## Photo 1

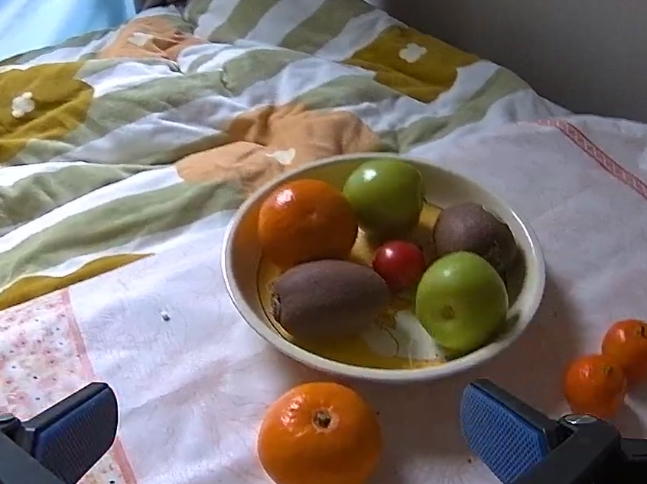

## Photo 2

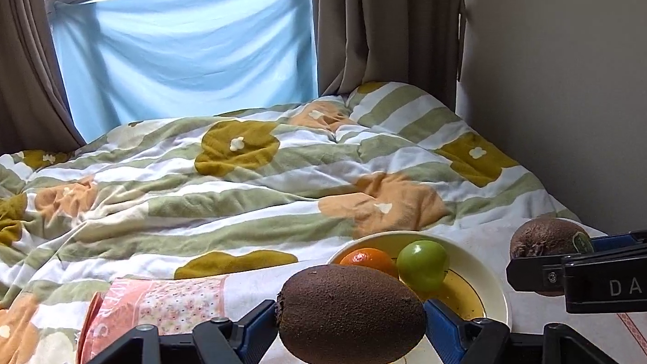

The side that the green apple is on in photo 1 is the right.
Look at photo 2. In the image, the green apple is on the right.
